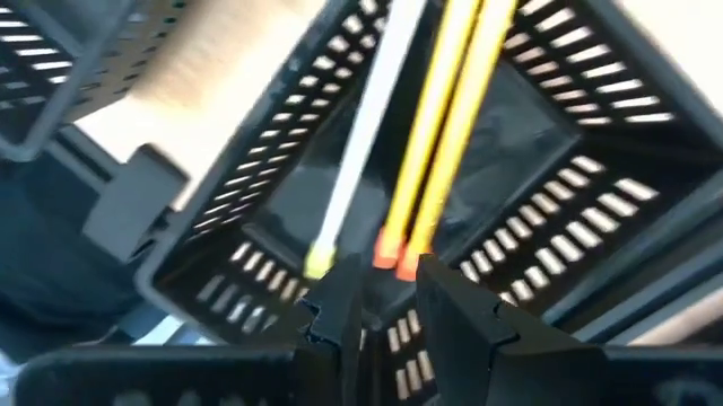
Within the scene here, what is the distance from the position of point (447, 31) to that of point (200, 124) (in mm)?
111

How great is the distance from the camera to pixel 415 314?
0.168 metres

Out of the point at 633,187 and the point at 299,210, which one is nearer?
the point at 633,187

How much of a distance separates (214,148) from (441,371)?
0.129 m

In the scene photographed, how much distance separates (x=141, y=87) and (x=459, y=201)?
0.472ft

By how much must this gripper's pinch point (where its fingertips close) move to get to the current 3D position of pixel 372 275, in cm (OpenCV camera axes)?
(-0.4, 1.5, 6.4)

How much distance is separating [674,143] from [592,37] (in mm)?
41

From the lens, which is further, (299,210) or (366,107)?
(299,210)

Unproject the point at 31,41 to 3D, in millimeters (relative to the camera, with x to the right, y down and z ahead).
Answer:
(-126, -63, 140)

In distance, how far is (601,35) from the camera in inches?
3.66

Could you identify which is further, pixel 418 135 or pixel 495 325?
pixel 418 135

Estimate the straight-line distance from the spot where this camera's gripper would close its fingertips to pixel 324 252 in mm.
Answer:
55

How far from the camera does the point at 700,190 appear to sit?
9.8 centimetres

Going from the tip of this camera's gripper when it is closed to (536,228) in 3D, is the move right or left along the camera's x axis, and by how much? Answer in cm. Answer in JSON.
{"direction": "right", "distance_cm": 5.7}

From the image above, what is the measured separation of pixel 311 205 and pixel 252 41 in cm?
7.2

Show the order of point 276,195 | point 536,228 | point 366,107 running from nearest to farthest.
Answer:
point 366,107
point 536,228
point 276,195

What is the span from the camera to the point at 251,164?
0.122 m

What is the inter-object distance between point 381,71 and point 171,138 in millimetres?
105

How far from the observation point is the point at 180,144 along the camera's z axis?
16.2 cm

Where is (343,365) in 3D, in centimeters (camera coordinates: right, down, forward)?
(-0.3, 3.0, 6.7)

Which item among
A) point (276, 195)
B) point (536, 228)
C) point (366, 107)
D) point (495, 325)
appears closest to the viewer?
point (495, 325)

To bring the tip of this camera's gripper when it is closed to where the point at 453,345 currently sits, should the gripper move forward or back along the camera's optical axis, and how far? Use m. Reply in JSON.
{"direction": "back", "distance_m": 0.030}

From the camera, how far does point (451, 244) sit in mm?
164

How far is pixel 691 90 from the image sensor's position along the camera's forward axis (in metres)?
0.091

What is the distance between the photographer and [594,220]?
0.120m

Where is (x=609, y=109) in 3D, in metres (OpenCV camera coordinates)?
(0.080, -0.031, 0.116)

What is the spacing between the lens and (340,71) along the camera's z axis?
0.126 m
